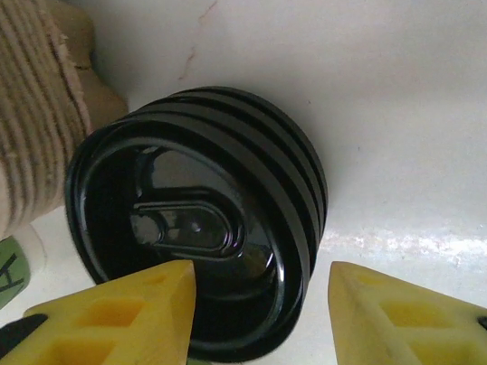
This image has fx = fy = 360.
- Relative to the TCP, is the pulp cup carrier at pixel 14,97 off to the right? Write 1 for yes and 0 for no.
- 0
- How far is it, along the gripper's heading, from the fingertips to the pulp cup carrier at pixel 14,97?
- 3.7 centimeters
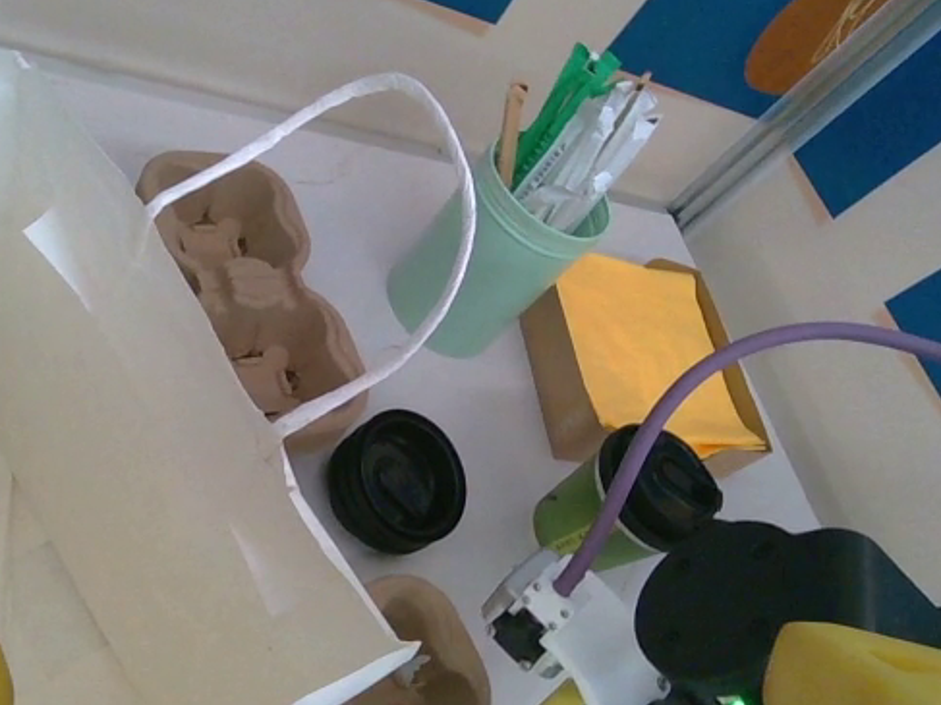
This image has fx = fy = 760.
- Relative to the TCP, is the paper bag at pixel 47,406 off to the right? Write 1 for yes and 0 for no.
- 0
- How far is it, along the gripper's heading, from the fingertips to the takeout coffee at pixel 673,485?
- 34.0 centimeters
